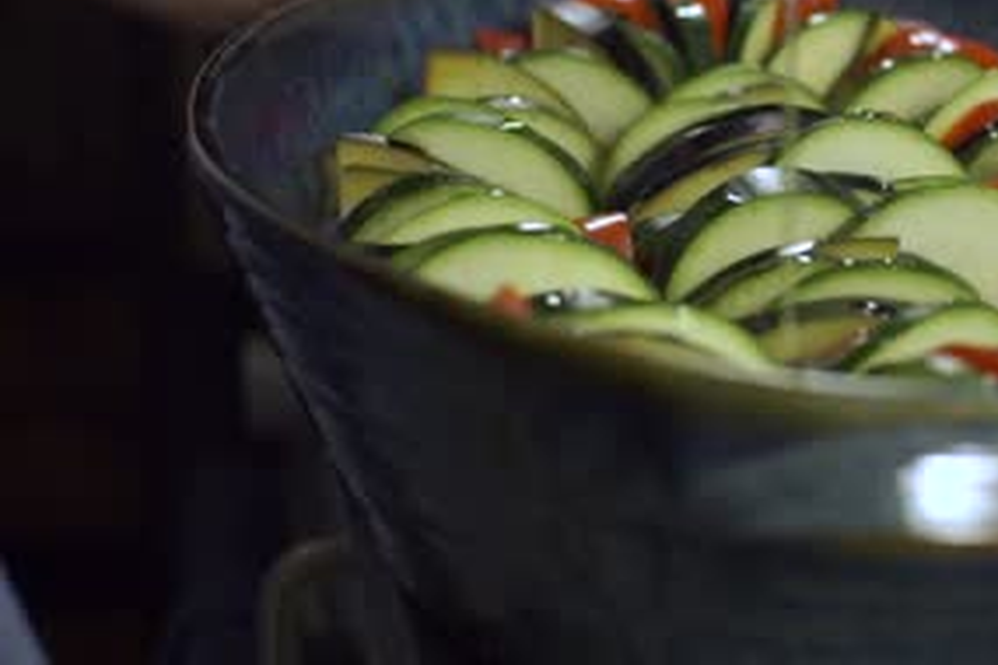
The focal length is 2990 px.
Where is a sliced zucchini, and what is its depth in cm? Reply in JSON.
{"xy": [520, 264], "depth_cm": 63.5}
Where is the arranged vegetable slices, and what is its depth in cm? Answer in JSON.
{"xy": [838, 197], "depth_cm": 68.4}
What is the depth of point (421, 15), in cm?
75.8
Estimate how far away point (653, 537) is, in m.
0.57
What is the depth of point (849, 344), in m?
0.62
